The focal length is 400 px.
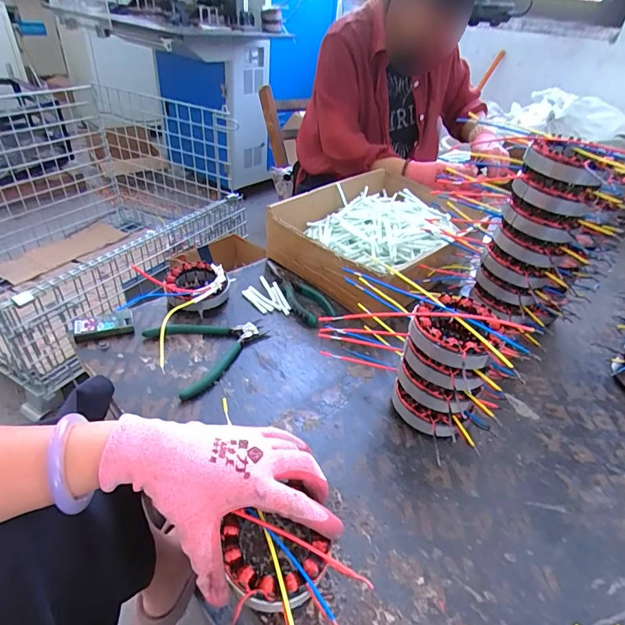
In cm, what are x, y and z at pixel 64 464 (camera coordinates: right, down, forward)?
(-17.1, 10.5, 27.9)

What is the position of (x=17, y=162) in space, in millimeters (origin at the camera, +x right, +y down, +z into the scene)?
(-1054, -536, 1444)

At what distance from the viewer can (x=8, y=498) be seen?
273 millimetres

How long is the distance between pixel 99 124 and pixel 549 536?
2006 millimetres

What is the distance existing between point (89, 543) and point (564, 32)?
6.953ft

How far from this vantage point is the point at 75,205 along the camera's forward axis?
1.594 m

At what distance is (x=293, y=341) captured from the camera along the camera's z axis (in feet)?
1.743

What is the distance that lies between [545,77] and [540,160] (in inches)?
61.23

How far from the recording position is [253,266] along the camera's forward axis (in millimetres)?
646

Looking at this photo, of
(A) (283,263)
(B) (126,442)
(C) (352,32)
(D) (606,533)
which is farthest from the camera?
(C) (352,32)

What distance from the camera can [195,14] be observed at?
168.6 cm

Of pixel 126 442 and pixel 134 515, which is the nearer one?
pixel 126 442

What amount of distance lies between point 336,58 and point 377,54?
0.358ft

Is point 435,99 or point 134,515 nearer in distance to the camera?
point 134,515

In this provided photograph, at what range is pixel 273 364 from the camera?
494mm

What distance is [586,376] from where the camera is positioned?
0.543 metres

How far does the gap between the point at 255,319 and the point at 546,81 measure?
5.622 feet

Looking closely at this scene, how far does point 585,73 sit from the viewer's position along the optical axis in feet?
4.962

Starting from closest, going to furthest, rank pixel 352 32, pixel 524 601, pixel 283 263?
pixel 524 601, pixel 283 263, pixel 352 32

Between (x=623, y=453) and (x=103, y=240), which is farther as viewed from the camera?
(x=103, y=240)

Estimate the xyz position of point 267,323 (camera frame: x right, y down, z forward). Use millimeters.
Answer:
(-61, 15, 548)

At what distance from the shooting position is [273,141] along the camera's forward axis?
1.287 meters

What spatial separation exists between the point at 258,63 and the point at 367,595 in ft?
6.767
